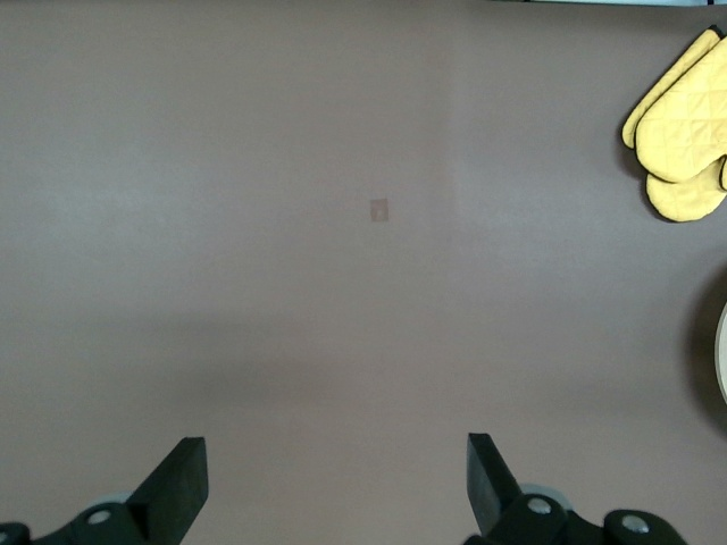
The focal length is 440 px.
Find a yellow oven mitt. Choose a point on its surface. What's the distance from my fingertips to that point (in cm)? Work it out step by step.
Where the fingertips would meet: pixel (339, 443), depth ≈ 16.4 cm
Yellow oven mitt: pixel (682, 132), depth ≈ 54.0 cm
Forward = object depth - fingertip depth = 54.0 - 16.4 = 37.6 cm
Right of the fingertips ≈ 40.0 cm
Down from the fingertips ≈ -24.2 cm
Distance = sqrt(forward^2 + right^2 + down^2) = sqrt(37.6^2 + 40.0^2 + (-24.2)^2) = 60.0 cm
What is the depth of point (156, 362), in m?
0.598
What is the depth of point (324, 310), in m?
0.590
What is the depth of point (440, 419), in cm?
59.5
